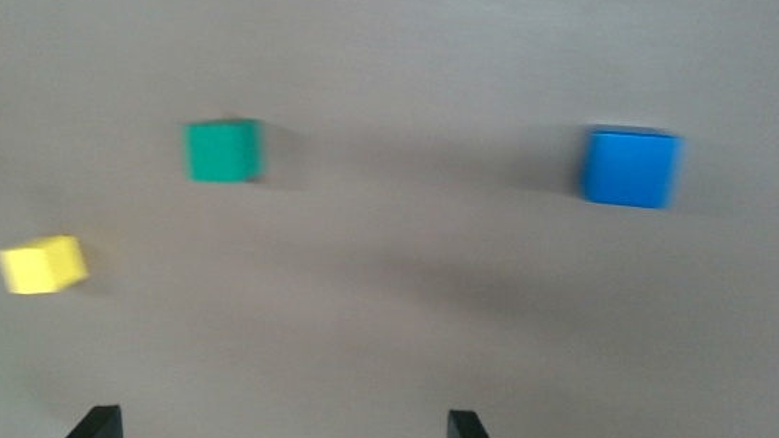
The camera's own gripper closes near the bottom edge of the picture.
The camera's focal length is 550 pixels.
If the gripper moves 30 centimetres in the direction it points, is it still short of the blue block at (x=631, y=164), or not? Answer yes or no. no
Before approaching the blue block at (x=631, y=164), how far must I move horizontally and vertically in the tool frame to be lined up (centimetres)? 21.8 centimetres right and 7.3 centimetres up
